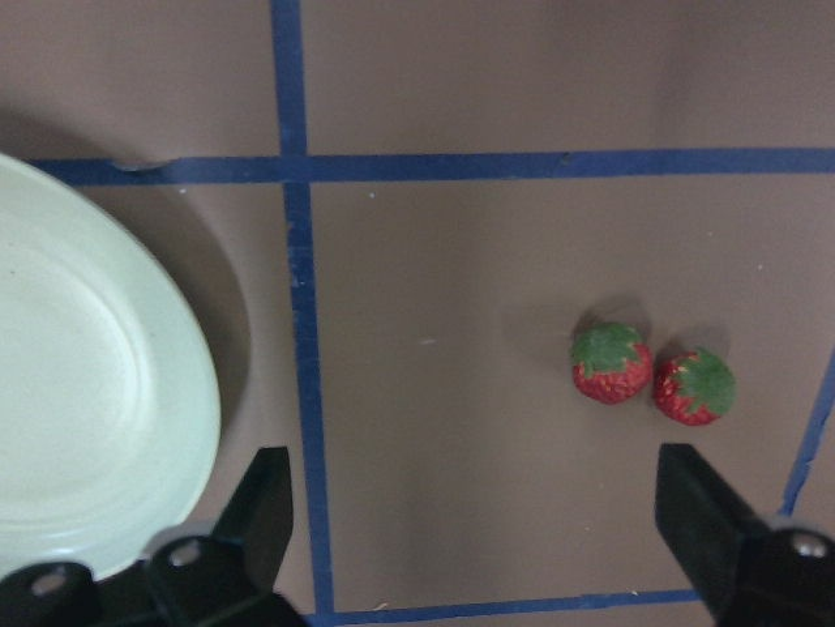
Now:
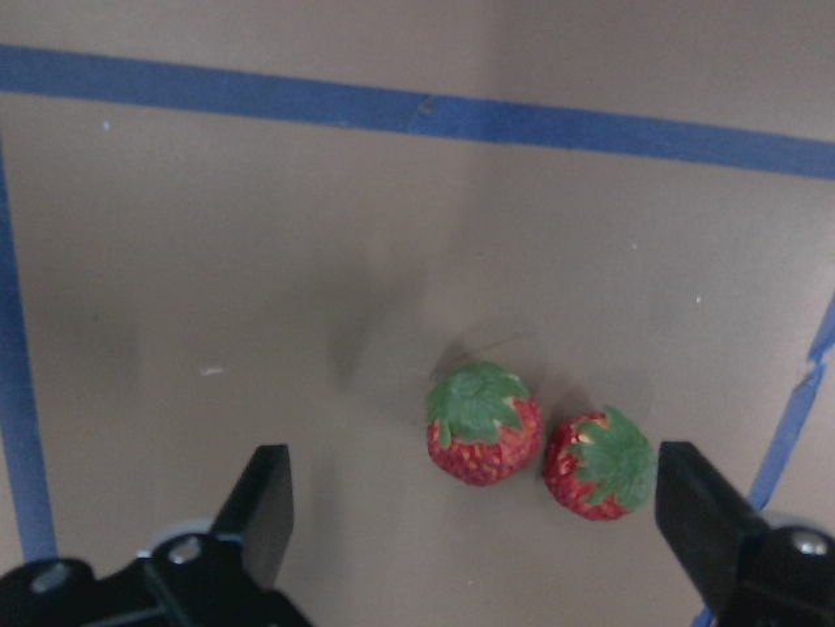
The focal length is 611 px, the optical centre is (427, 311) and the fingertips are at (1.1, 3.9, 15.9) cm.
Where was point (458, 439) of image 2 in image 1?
[598, 371]
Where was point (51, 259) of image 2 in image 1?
[335, 278]
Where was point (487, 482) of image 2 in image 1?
[618, 400]
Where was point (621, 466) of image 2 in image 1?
[709, 385]
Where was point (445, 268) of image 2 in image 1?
[579, 262]
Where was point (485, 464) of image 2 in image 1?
[617, 387]
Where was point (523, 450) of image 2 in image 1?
[642, 376]
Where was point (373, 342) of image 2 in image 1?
[532, 315]
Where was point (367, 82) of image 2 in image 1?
[527, 150]
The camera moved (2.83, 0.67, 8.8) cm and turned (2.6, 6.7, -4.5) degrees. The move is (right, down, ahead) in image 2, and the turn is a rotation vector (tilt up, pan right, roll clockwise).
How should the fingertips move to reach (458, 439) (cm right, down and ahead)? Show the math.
Same point in image 1: (598, 371)
Lens distortion: small
Corrected for the turn = (598, 371) rotated by (-2.6, -6.7, 4.5) degrees = (518, 408)
Parallax in x = 518 − 458 = 60 px
Pixels from centre = 518 − 427 = 91 px
Depth = (focal length × move right − pixels from centre × move ahead) ÷ parallax = (611 × 2.83 − 91 × 8.8) ÷ 60 = (1729.13 − 800.8) ÷ 60 = 928.33 ÷ 60 = 15.5 cm
Right of the camera = (x − centre x) × depth ÷ focal length = (458 − 427) × 15.5 ÷ 611 = 0.8 cm
Down from the camera = (y − centre y) × depth ÷ focal length = (439 − 311) × 15.5 ÷ 611 = 3.2 cm
From the fingertips = (right, down, depth) − fingertips = (0.8, 3.2, 15.5) − (1.1, 3.9, 15.9) = (-0.3, -0.7, -0.4) cm
Would closing now pinch that exact spot? yes
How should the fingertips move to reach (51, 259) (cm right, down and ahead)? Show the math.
Same point in image 1: (335, 278)
Lens distortion: small
Corrected for the turn = (335, 278) rotated by (-2.6, -6.7, 4.5) degrees = (262, 295)
Parallax in x = 262 − 51 = 211 px
Pixels from centre = 262 − 427 = -165 px
Depth = (focal length × move right − pixels from centre × move ahead) ÷ parallax = (611 × 2.83 − (-165) × 8.8) ÷ 211 = (1729.13 − (-1452)) ÷ 211 = 3181.13 ÷ 211 = 15.1 cm
Right of the camera = (x − centre x) × depth ÷ focal length = (51 − 427) × 15.1 ÷ 611 = -9.3 cm
Down from the camera = (y − centre y) × depth ÷ focal length = (259 − 311) × 15.1 ÷ 611 = -1.3 cm
From the fingertips = (right, down, depth) − fingertips = (-9.3, -1.3, 15.1) − (1.1, 3.9, 15.9) = (-10.4, -5.2, -0.8) cm
Would closing now pinch that exact spot? no
